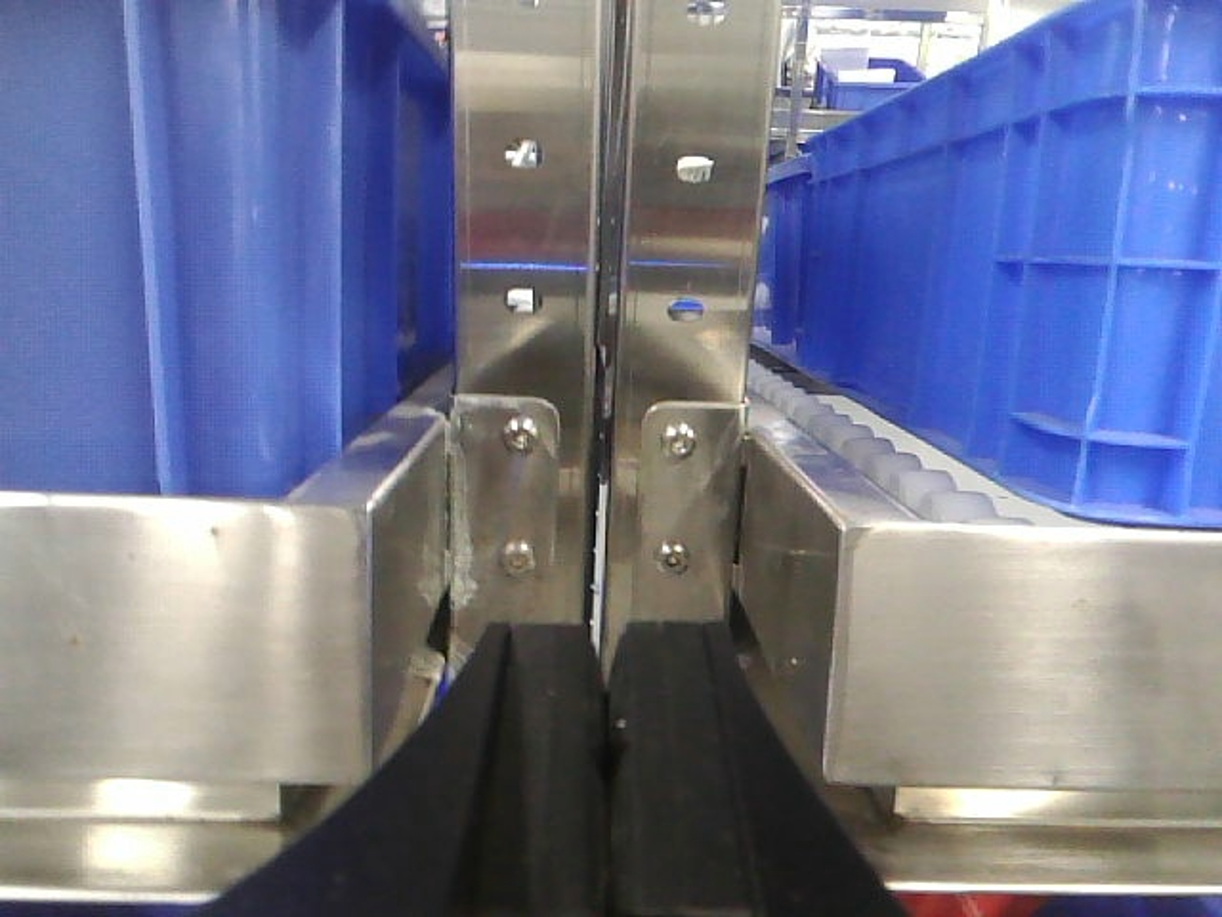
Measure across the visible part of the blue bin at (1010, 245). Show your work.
Actual size: about 16.3 cm
Edge pixels: (1010, 41), (1010, 484)
Size in the image = 484 - 41 = 443 px
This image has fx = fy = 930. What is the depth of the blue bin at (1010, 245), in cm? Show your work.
Distance from the camera = focal length * actual size / size in the image = 930 * 16.3 / 443 = 34.2 cm
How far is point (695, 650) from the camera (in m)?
0.098
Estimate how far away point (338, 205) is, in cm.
27.7
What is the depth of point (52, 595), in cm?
21.0
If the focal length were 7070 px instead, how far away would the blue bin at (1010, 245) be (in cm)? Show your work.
Distance from the camera = focal length * actual size / size in the image = 7070 * 16.3 / 443 = 260.1 cm
